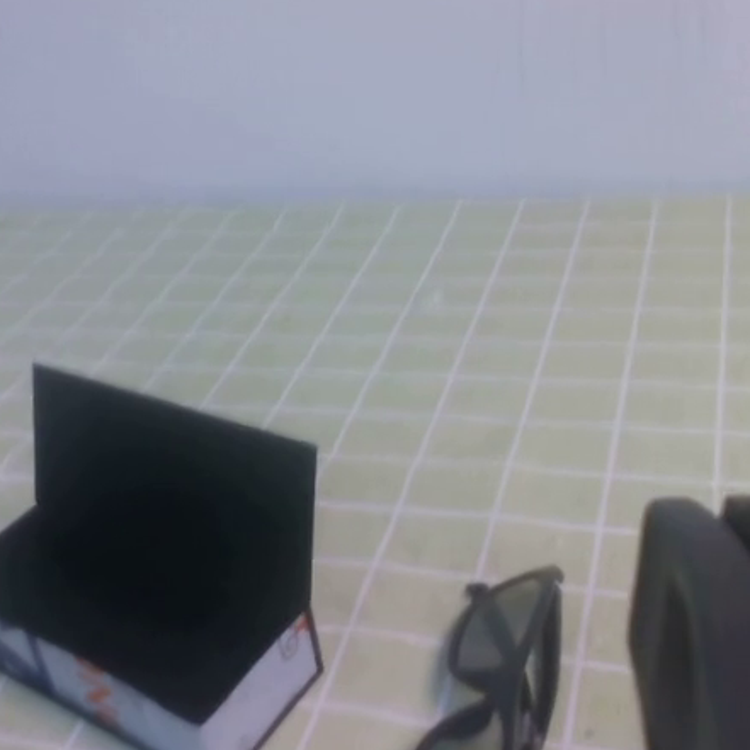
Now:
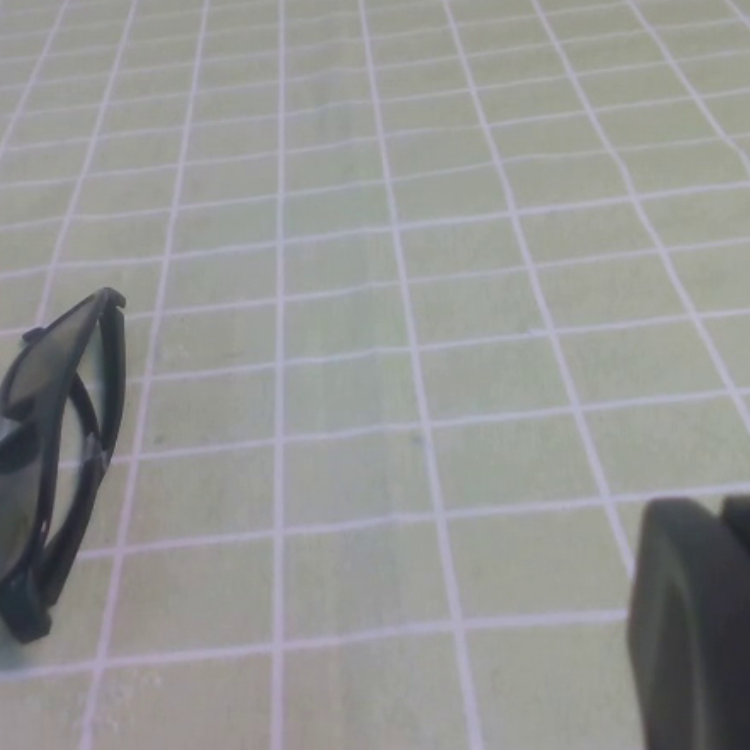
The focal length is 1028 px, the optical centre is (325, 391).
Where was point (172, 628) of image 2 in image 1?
out of view
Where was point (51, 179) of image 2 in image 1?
[495, 417]
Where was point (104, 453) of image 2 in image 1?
[539, 737]
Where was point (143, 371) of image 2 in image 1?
[575, 652]
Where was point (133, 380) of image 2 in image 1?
[565, 660]
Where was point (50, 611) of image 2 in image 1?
out of view
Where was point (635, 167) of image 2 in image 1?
out of view
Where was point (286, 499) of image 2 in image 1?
out of view
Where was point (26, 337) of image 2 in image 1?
[470, 589]
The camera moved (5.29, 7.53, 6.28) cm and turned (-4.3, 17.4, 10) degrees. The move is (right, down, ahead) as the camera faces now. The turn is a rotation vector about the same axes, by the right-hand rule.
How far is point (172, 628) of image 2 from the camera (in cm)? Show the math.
In image 1: out of view, so can't triangulate
Depth ≈ 29.9 cm
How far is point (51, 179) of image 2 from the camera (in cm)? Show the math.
In image 1: (495, 417)
Lens distortion: small
With the camera's turn undone = (495, 417) rotated by (4.3, -17.4, -10) degrees = (177, 337)
Shift in y = 337 − 179 = 158 px
Pixels from centre = 337 − 391 = -54 px
Depth = (focal length × move down − pixels from centre × move ahead) ÷ shift = (1028 × 7.53 − (-54) × 6.28) ÷ 158 = (7740.84 − (-339.12)) ÷ 158 = 8079.96 ÷ 158 = 51.1 cm
